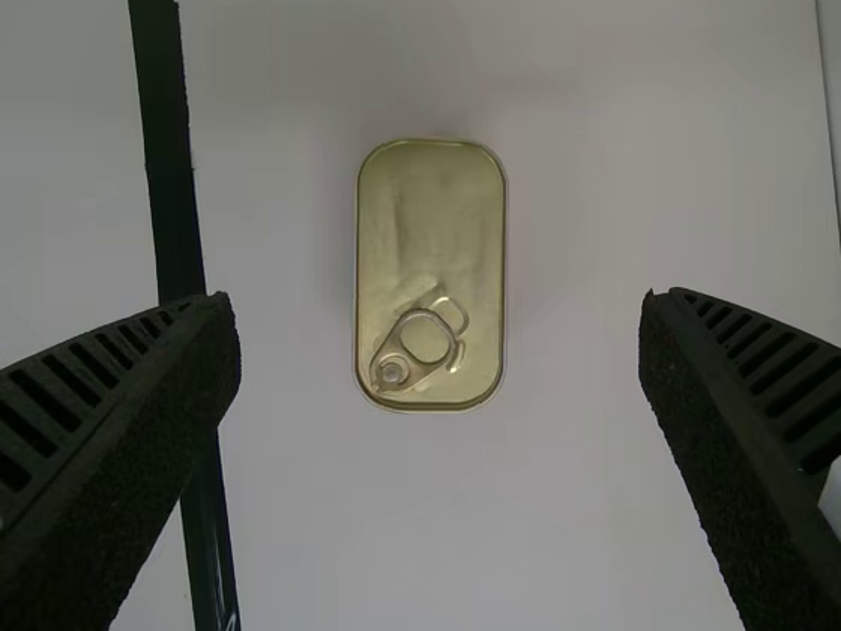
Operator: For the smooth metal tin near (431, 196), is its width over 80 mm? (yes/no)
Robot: No
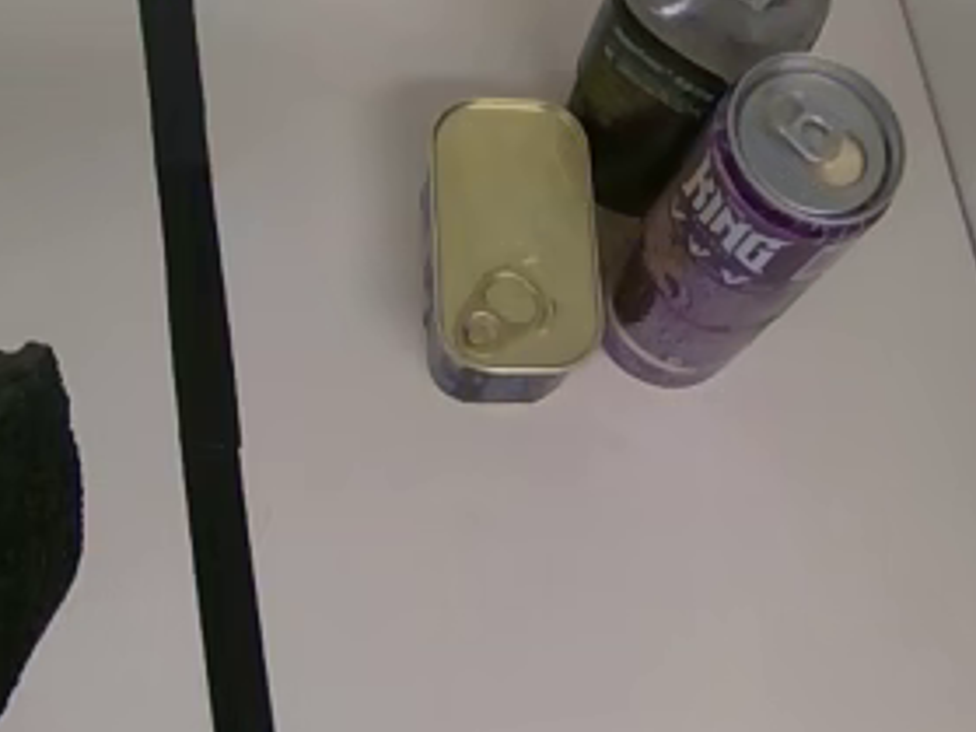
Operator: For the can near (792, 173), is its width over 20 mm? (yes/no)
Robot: Yes
